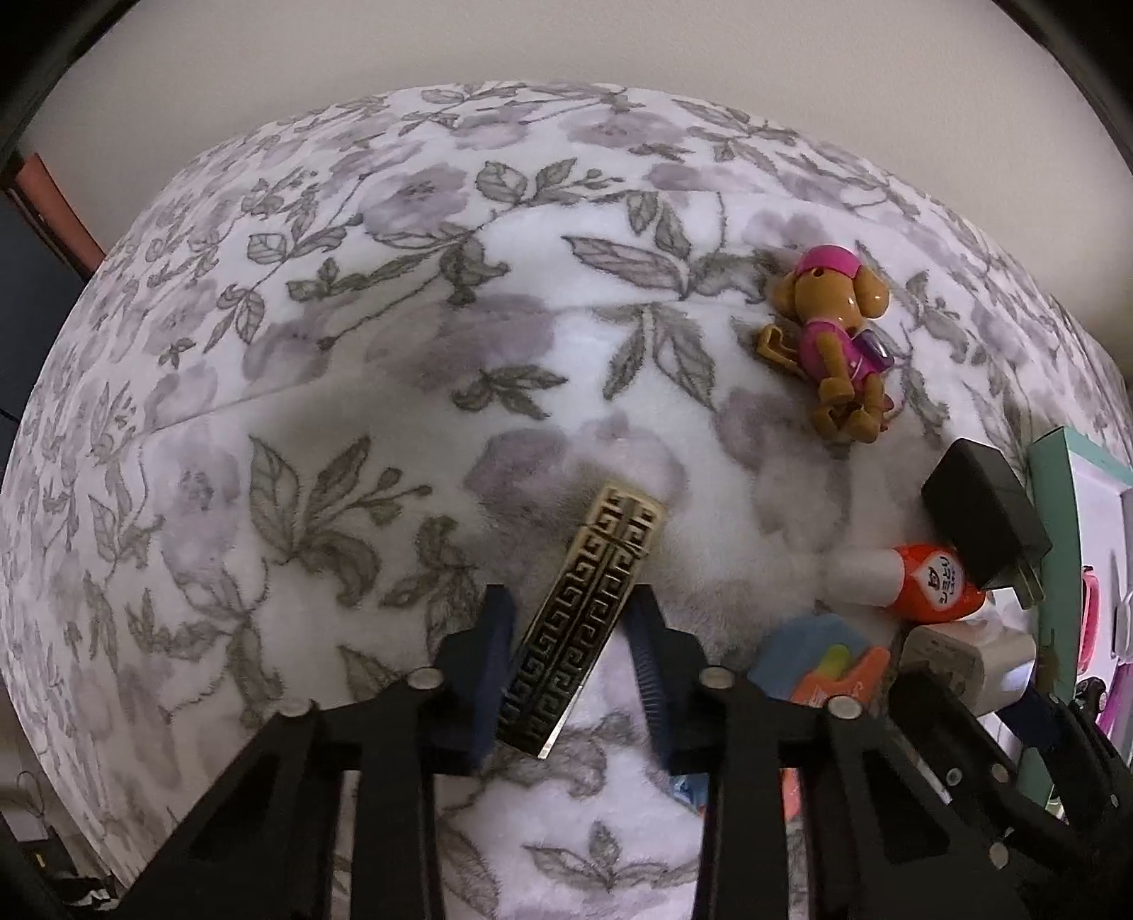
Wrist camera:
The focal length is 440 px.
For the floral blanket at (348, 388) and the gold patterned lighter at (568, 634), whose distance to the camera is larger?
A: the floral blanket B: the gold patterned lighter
A
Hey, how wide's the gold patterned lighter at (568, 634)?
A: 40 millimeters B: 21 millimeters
B
